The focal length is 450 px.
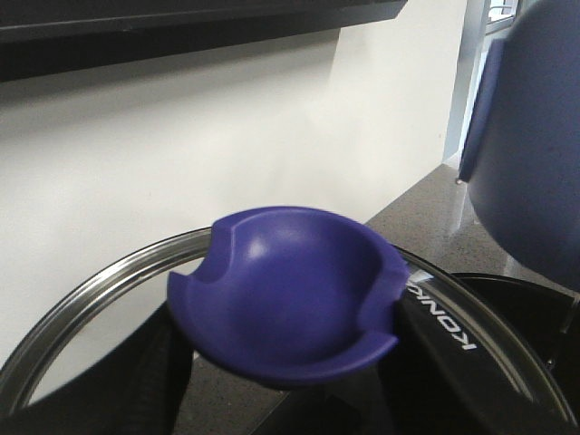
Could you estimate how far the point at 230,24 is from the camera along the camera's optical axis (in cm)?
28.3

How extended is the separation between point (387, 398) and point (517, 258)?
14.4 centimetres

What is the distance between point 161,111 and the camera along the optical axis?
33.6cm

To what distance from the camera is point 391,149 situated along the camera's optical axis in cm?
67.5

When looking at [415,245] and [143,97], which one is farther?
[415,245]

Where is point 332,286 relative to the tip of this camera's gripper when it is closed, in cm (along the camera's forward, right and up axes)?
(0.6, 1.2, 0.9)

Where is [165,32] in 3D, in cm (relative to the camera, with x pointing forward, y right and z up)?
(24.8, -6.9, 9.2)

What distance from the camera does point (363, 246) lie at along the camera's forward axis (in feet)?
0.41

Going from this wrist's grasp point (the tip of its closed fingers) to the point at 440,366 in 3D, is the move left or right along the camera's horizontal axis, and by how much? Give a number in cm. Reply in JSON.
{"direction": "right", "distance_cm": 2.7}

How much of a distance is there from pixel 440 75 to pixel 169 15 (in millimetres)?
602

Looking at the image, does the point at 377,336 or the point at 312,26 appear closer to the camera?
the point at 377,336

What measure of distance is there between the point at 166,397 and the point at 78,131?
243 mm

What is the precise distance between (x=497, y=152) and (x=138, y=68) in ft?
0.78

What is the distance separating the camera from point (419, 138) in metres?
0.75

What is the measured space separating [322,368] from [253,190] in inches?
14.30

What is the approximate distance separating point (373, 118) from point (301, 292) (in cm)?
51.4

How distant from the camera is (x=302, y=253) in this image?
132mm

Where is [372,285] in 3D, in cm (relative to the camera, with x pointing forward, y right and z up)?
(11.4, 2.1, -2.2)

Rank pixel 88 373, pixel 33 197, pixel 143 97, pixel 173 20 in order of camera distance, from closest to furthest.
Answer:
pixel 88 373 < pixel 173 20 < pixel 33 197 < pixel 143 97

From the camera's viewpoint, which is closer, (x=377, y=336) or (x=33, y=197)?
(x=377, y=336)

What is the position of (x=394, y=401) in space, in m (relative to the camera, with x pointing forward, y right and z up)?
(0.101, 0.023, -0.046)

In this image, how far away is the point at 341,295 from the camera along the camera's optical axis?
0.392ft

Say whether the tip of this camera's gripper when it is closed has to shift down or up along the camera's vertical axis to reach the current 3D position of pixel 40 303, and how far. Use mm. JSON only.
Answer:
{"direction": "down", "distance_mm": 37}

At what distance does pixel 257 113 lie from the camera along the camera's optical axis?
42.2 cm

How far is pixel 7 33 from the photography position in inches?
7.42

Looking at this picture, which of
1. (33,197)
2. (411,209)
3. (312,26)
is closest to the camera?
(33,197)

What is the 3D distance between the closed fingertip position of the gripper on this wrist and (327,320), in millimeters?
11
